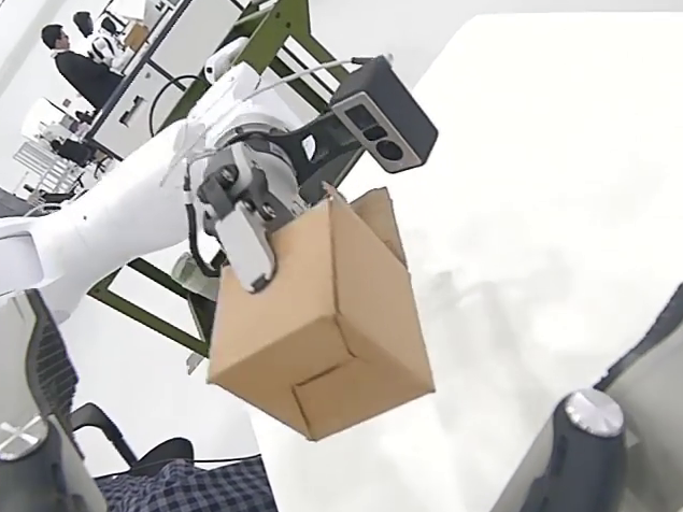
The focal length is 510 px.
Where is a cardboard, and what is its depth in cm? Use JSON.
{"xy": [326, 349], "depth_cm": 23.8}
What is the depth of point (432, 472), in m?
0.405
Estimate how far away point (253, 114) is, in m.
0.390
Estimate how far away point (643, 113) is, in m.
0.421
